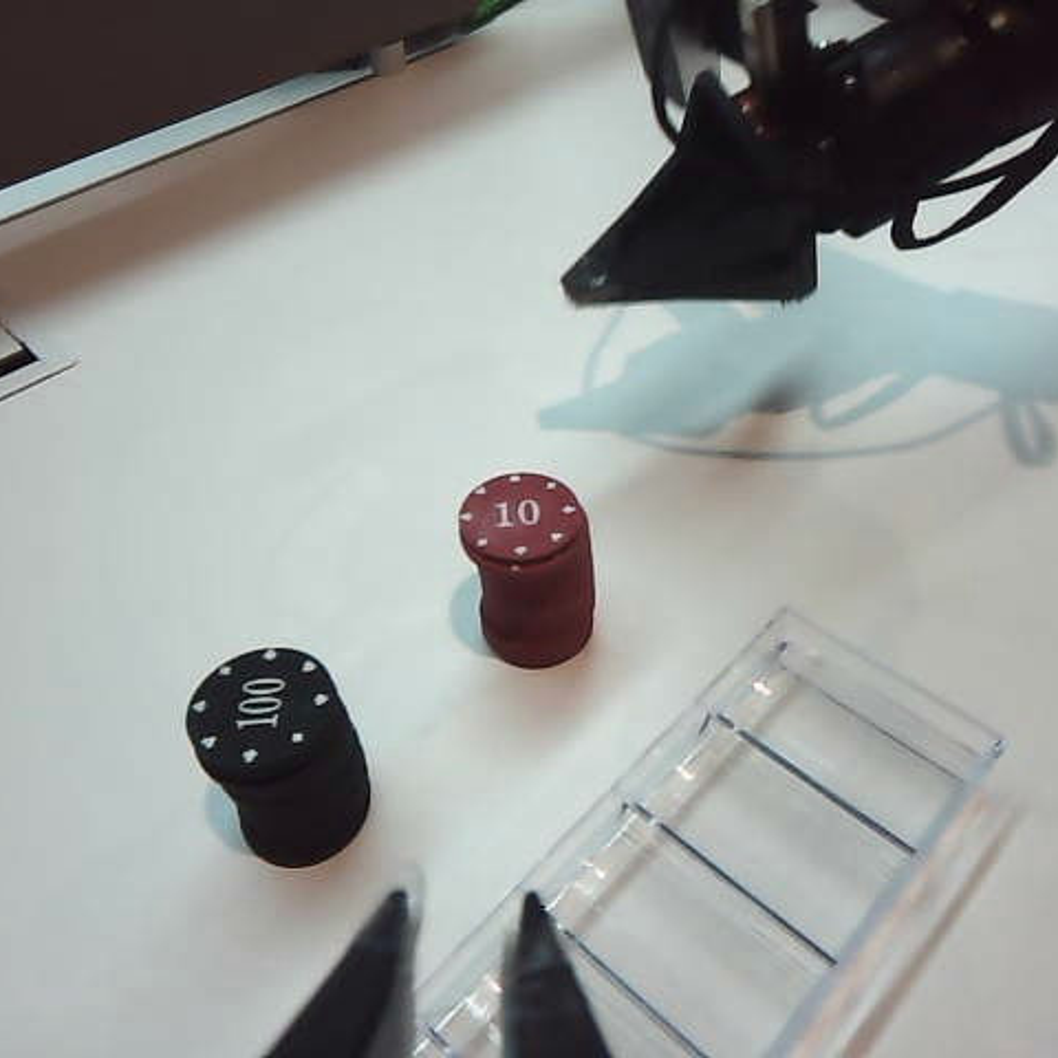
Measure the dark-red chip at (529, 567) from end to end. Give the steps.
Physical span ≈ 6.5 cm
Edge pixels: (516, 472), (543, 666)
Span in pixels = √((543 - 516)² + (666 - 472)²) = 196 px
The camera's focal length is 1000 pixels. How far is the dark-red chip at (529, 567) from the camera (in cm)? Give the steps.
Distance from the camera = focal length · physical span / span in pixels = 1000 · 6.5 / 196 = 33.2 cm
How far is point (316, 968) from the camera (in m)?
0.271
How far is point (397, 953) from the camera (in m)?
0.087
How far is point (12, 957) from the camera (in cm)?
27.5
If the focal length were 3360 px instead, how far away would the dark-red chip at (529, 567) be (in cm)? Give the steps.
Distance from the camera = focal length · physical span / span in pixels = 3360 · 6.5 / 196 = 111.4 cm
